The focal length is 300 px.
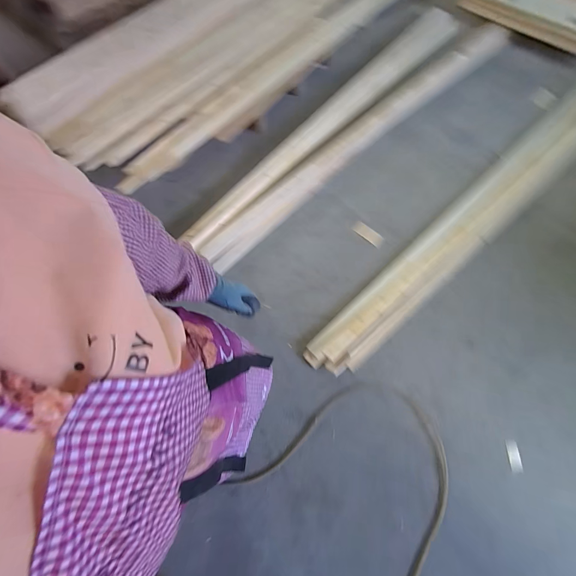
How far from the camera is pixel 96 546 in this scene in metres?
0.223

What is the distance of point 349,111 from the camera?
1.741 m

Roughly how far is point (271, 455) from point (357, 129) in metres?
1.651

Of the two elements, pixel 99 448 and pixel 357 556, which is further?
pixel 357 556

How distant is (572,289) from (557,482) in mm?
794

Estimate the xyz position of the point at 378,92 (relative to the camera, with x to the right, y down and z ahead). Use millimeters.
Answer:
(544, -1172, 1820)

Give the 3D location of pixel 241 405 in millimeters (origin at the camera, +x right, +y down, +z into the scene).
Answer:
(-84, 214, 553)

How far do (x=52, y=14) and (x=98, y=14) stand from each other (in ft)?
0.853

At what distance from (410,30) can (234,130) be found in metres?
1.476

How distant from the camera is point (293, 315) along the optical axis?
1379 mm

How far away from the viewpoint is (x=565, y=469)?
1100mm

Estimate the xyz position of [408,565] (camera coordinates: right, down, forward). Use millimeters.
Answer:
(401, 927, 1013)

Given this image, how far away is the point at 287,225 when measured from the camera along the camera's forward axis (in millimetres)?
1522

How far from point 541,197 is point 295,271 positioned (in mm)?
1372

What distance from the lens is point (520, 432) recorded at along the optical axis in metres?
1.211

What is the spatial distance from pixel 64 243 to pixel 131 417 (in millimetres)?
126

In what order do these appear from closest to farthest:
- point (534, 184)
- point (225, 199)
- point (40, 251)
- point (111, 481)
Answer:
point (40, 251), point (111, 481), point (225, 199), point (534, 184)

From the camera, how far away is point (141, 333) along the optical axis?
224 mm

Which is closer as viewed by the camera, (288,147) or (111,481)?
(111,481)

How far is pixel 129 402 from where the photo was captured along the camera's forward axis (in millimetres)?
208

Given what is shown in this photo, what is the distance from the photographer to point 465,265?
58.82 inches

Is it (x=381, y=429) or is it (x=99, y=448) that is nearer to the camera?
(x=99, y=448)

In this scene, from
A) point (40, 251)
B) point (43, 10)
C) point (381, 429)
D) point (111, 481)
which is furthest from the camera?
point (43, 10)
